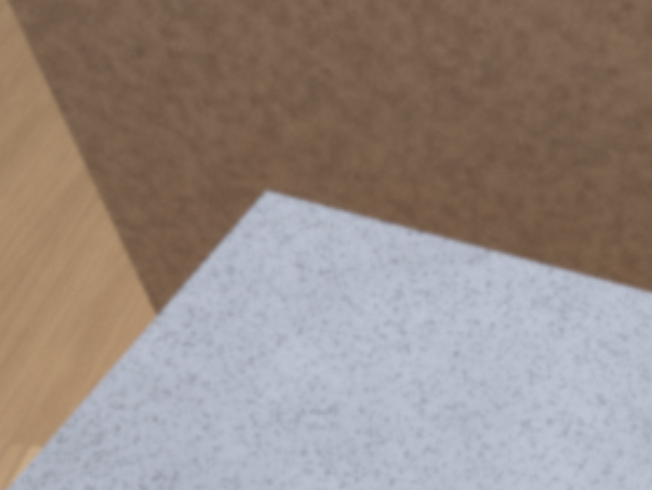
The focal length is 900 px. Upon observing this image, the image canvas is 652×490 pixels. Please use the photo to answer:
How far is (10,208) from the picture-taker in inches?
80.57

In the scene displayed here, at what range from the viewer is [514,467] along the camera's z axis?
0.36 m

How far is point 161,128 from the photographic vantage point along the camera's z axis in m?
0.74

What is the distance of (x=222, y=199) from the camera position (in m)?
0.78
